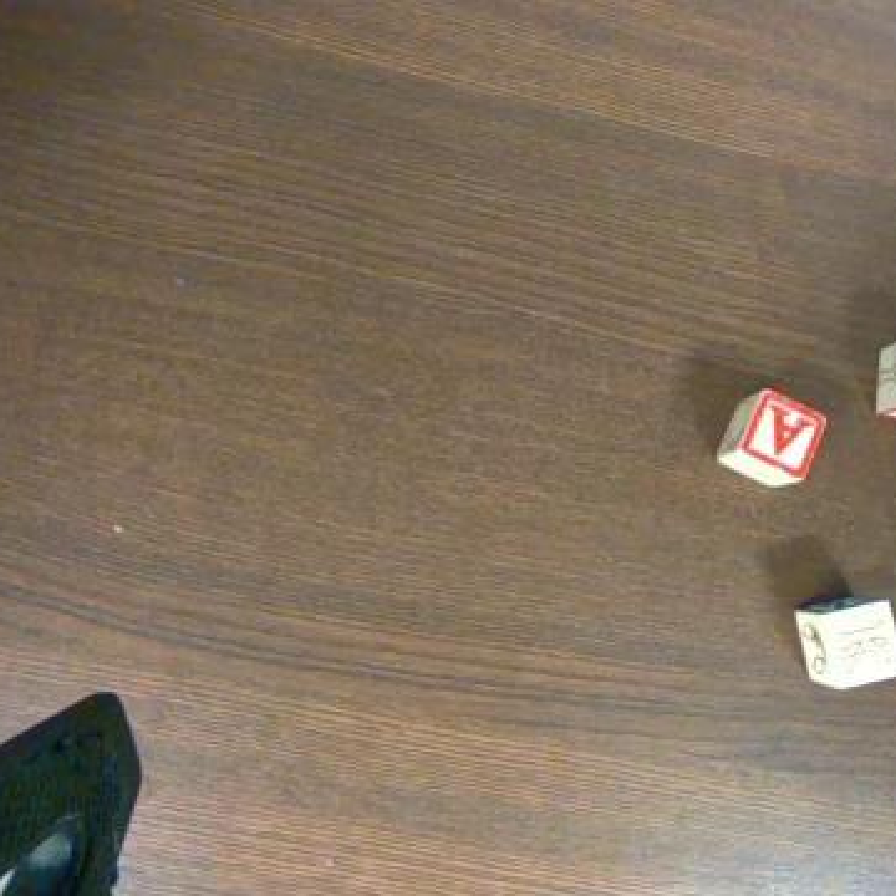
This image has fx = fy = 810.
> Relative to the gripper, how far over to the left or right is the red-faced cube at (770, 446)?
0.096 metres to the right or so.
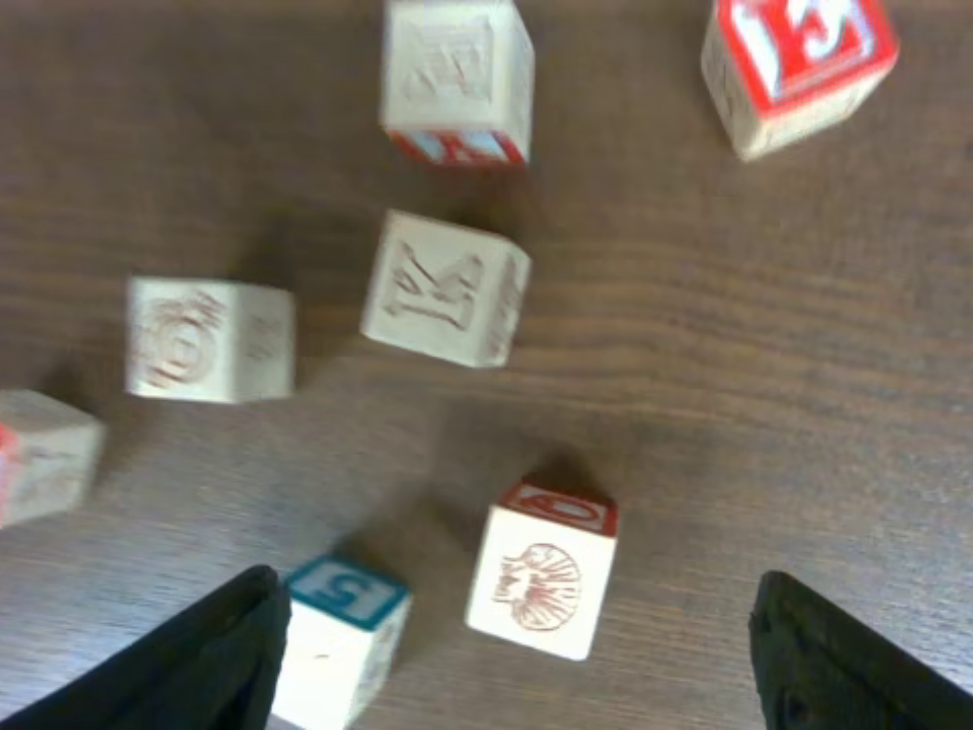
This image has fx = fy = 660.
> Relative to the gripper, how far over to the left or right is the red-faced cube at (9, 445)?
0.140 metres to the left or so.
